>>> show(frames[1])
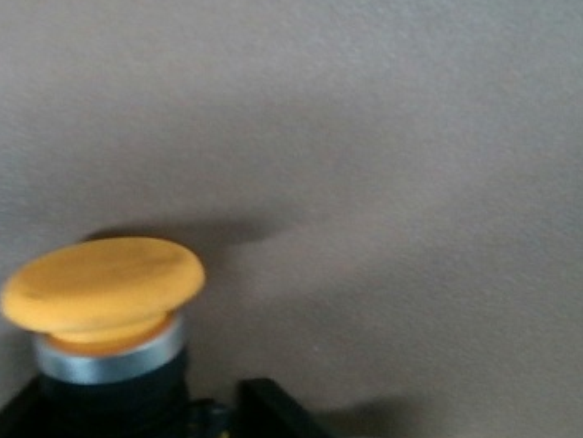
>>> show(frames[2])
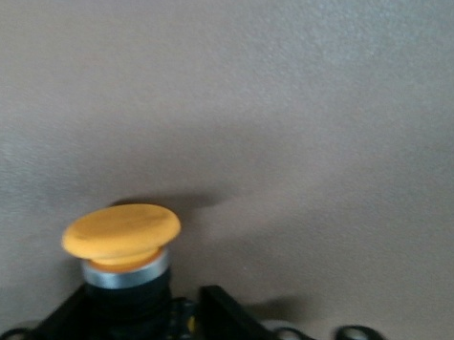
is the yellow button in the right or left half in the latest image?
Left.
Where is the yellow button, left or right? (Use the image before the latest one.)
Left.
